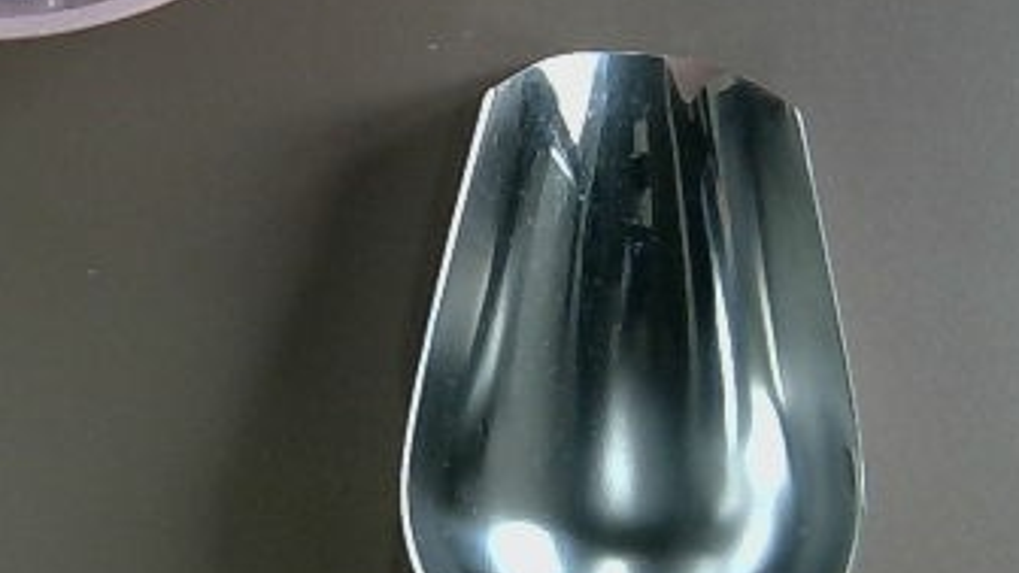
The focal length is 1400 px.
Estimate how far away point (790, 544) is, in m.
0.308
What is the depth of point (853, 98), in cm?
33.3
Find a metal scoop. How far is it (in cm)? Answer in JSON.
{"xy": [629, 447], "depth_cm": 31.8}
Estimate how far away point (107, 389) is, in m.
0.352
